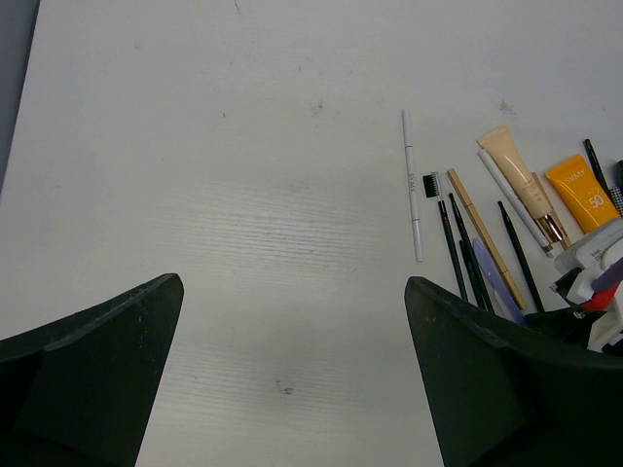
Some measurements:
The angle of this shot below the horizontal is 82 deg.
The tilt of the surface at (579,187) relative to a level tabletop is 8 deg.
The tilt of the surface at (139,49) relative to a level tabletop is 0 deg.
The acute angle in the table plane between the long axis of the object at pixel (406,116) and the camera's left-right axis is 87 deg.
